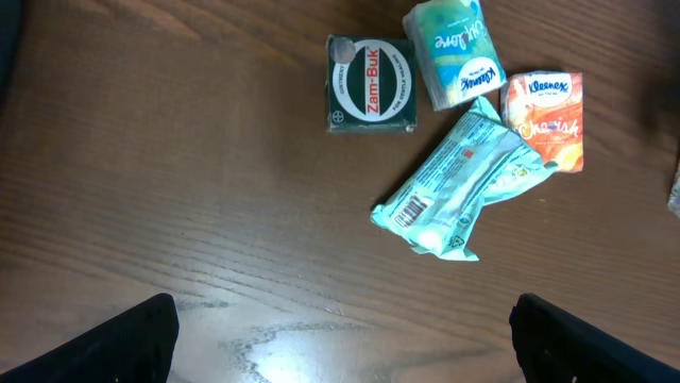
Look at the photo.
For the slowest grab of the teal wrapper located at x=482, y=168, should the gripper parked at the right or left edge of the picture be used? Return JSON.
Answer:
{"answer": "left"}
If the teal wrapper is the target, is a leftward correction in the camera view the wrong move? Return JSON.
Answer:
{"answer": "yes"}
